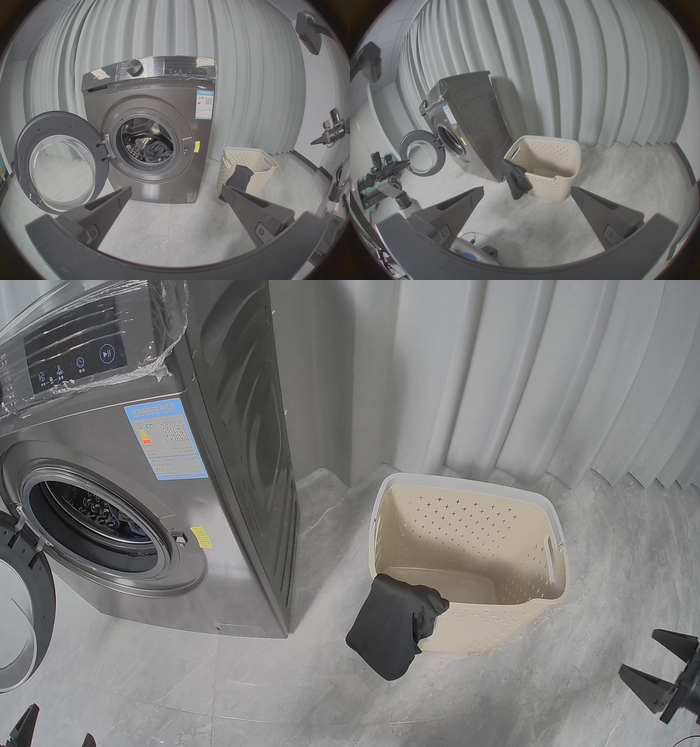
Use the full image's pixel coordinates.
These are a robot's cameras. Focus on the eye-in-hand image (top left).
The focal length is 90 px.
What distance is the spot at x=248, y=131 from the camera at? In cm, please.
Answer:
94.3 centimeters from the camera.
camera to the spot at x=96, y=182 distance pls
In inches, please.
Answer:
The camera is 14.2 inches from the spot at x=96, y=182.
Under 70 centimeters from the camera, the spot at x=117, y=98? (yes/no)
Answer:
Yes.
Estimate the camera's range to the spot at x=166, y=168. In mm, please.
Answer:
Looks like 467 millimeters.
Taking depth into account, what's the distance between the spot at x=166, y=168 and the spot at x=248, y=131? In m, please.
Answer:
I'd say 1.059 meters.
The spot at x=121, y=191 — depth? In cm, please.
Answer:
Somewhere near 8.1 centimeters.
